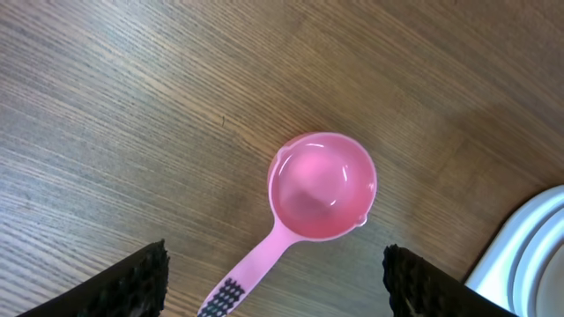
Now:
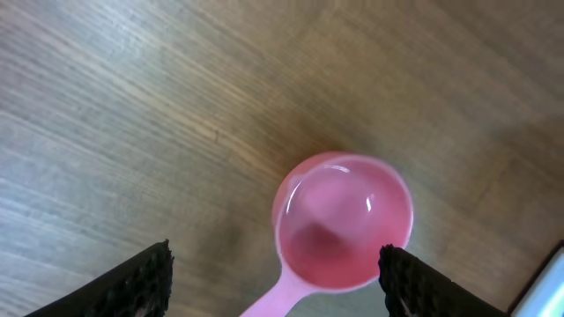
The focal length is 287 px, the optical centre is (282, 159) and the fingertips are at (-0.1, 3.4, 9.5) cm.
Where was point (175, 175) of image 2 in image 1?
[191, 152]
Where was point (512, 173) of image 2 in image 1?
[465, 151]
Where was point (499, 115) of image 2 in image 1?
[451, 103]
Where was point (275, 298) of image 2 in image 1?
[269, 245]
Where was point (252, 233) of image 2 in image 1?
[252, 199]
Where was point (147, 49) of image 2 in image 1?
[170, 54]
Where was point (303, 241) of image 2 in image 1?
[292, 206]
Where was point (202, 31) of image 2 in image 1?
[211, 40]
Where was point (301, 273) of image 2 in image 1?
[291, 227]
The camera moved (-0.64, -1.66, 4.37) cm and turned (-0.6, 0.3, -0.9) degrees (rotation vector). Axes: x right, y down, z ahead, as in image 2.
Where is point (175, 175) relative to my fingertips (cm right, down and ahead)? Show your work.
Same point in image 1: (191, 152)
Lens distortion: small
Without the rotation = (191, 152) rotated by (0.6, -0.3, 0.9) degrees = (189, 148)
Disparity in y = 148 - 175 = -27 px
Pixels from centre = 148 - 159 = -11 px
Depth = (focal length * move down - pixels from centre * move ahead) / disparity = (287 * (-1.66) - (-11) * 4.37) / (-27) = (-476.42 - (-48.07)) / (-27) = -428.35 / (-27) = 15.9 cm
Right of the camera = (x - centre x) * depth / focal length = (175 - 282) * 15.9 / 287 = -5.9 cm
Down from the camera = (y - centre y) * depth / focal length = (175 - 159) * 15.9 / 287 = 0.9 cm
From the fingertips = (right, down, depth) - fingertips = (-5.9, 0.9, 15.9) - (-0.1, 3.4, 9.5) = (-5.8, -2.5, 6.4) cm
Between the fingers? no
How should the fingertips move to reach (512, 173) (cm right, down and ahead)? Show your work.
Same point in image 1: (465, 151)
Lens distortion: small
Without the rotation = (465, 151) rotated by (0.6, -0.3, 0.9) degrees = (463, 151)
Disparity in x = 463 - 512 = -49 px
Pixels from centre = 463 - 282 = 181 px
Depth = (focal length * move right - pixels from centre * move ahead) / disparity = (287 * (-0.64) - 181 * 4.37) / (-49) = (-183.68 - 790.97) / (-49) = -974.65 / (-49) = 19.9 cm
Right of the camera ≈ 16.2 cm
Down from the camera ≈ 1.0 cm
From the fingertips = (right, down, depth) - fingertips = (16.2, 1.0, 19.9) - (-0.1, 3.4, 9.5) = (16.3, -2.4, 10.4) cm
Between the fingers? no
